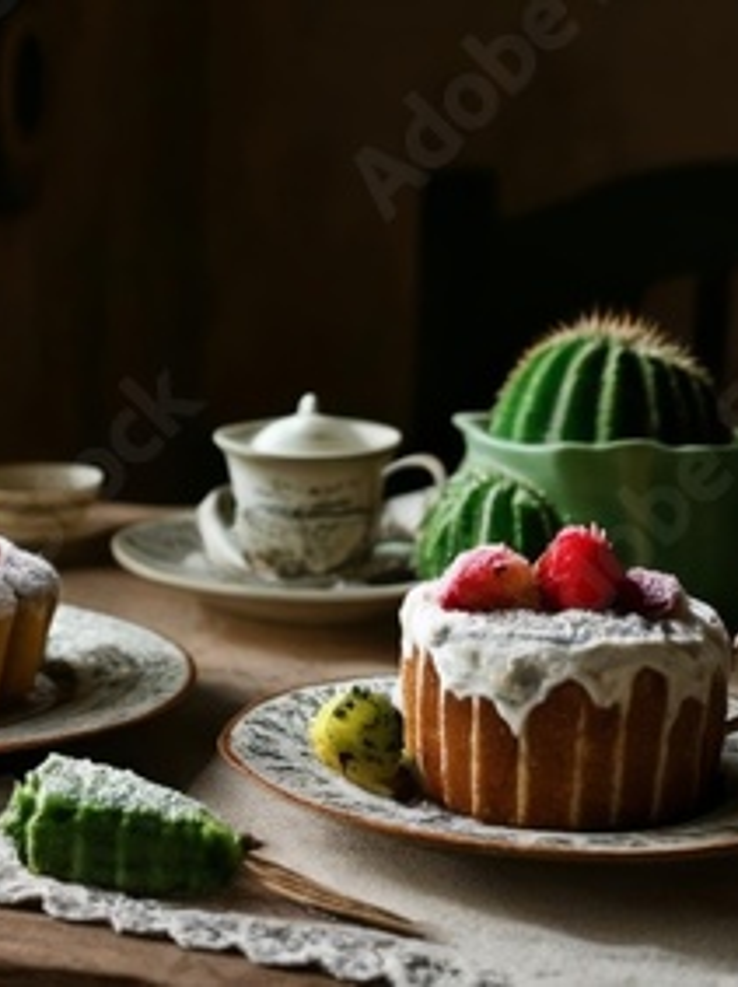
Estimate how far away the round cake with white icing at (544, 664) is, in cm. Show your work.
Endpoints: (398, 672), (729, 672)
Real size ≈ 11.1 cm
Size in the image = 729 - 398 = 331 px
Focal length ≈ 3780 px
Distance from the camera = focal length * real size / size in the image = 3780 * 11.1 / 331 = 126.8 cm
